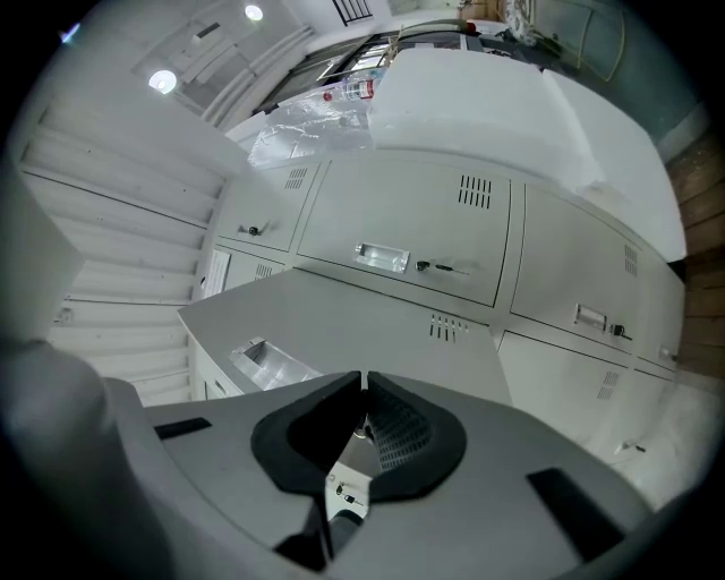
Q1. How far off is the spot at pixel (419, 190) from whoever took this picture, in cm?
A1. It's roughly 30.3 cm from the lens.

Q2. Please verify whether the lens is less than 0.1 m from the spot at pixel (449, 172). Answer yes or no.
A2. No

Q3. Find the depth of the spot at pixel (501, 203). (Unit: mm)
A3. Roughly 251 mm from the viewpoint.

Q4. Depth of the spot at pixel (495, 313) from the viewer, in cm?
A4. I'd estimate 24.7 cm.

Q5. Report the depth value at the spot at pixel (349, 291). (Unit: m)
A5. Maybe 0.308 m.

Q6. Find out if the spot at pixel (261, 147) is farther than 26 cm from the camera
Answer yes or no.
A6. Yes

